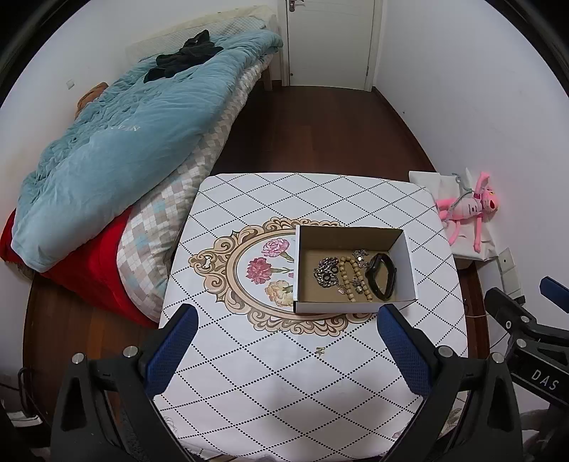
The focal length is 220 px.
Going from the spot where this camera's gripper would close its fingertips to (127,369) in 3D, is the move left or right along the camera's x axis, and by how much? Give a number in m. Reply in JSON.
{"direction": "left", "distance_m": 0.056}

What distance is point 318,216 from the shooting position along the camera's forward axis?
0.42 metres

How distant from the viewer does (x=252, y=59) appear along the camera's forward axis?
93.7cm

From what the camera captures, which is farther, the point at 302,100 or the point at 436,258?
the point at 302,100

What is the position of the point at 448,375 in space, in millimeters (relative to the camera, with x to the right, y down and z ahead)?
(56, 46, 48)

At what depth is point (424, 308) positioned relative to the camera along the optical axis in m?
0.31

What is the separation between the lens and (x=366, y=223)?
0.41m

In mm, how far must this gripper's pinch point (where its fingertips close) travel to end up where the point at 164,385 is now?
86

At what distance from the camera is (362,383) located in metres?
0.26

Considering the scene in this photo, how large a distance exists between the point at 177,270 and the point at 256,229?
6.60 inches

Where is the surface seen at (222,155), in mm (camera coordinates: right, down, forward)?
(-385, -516, 1204)

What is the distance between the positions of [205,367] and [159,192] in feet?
1.25

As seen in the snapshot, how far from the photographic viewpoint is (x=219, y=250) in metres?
0.39

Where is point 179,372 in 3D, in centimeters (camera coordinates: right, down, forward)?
(-17.1, 21.0, 27.3)

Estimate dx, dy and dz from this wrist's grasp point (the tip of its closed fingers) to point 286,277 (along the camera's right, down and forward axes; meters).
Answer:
(0.001, 0.024, 0.226)

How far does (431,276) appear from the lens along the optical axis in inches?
13.47

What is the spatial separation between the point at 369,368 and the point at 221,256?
0.31 metres

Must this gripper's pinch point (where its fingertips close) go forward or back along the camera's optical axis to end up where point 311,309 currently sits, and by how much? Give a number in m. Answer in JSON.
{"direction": "forward", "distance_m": 0.171}

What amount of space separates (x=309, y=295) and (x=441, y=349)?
0.28 metres

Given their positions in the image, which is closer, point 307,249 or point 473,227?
point 307,249

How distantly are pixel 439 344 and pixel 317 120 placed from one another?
153.9 cm

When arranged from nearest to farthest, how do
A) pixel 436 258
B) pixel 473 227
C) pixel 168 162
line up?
1. pixel 436 258
2. pixel 168 162
3. pixel 473 227

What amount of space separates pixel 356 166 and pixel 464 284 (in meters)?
0.85

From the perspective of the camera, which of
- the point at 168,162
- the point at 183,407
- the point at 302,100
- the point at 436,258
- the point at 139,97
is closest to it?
the point at 183,407

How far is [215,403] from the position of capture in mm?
251

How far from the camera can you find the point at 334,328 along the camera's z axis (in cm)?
31.0
